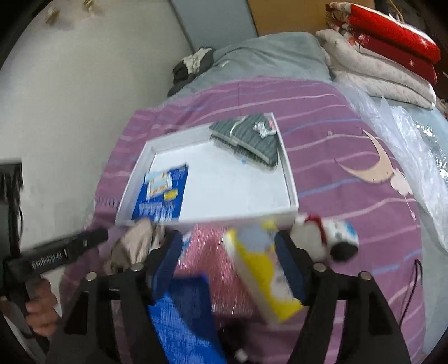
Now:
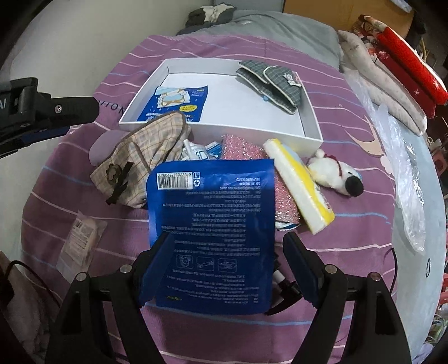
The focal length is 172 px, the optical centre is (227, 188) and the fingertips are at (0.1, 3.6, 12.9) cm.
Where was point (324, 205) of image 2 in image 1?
[286, 300]
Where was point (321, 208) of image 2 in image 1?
[281, 306]
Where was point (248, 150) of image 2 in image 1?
[206, 244]
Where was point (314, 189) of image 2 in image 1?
[271, 288]
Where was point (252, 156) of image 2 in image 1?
[209, 250]
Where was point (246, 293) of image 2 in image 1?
out of view
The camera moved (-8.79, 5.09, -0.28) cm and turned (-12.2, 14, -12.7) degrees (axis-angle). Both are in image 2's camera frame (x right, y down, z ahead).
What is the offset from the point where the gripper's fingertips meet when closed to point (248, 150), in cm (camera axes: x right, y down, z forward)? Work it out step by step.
Same point in image 1: (206, 244)
Lens distortion: small
With the camera's turn undone = (206, 244) rotated by (12.2, -14, 12.7) degrees = (155, 197)
Parallax in x = 155 - 248 = -93 px
Pixels from centre = 155 - 227 = -72 px
Depth = (focal length × move right - pixels from centre × move ahead) / parallax = (172 × (-8.79) - (-72) × (-0.28)) / (-93) = (-1511.88 - 20.16) / (-93) = -1532.04 / (-93) = 16.5 cm
Right of the camera = (x - centre x) × depth / focal length = (248 - 227) × 16.5 / 172 = 2.0 cm
Down from the camera = (y - centre y) × depth / focal length = (150 - 188) × 16.5 / 172 = -3.6 cm
Offset = (right, down, depth) - fingertips = (2.0, -3.6, 16.5) - (0.1, 3.6, 12.9) = (1.9, -7.2, 3.6) cm
Is that point where the fingertips would close? no
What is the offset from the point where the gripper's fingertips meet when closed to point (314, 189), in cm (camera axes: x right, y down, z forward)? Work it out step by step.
Same point in image 1: (271, 288)
Lens distortion: large, but it has little effect on this depth
With the camera's turn undone = (271, 288) rotated by (12.2, -14, 12.7) degrees = (210, 245)
Parallax in x = 210 - 314 = -104 px
Pixels from centre = 210 - 227 = -17 px
Depth = (focal length × move right - pixels from centre × move ahead) / parallax = (172 × (-8.79) - (-17) × (-0.28)) / (-104) = (-1511.88 - 4.76) / (-104) = -1516.64 / (-104) = 14.6 cm
Right of the camera ≈ 8.1 cm
Down from the camera ≈ 0.1 cm
Offset = (right, down, depth) - fingertips = (8.1, 0.1, 14.6) - (0.1, 3.6, 12.9) = (8.0, -3.5, 1.7) cm
Is that point where the fingertips would close? no
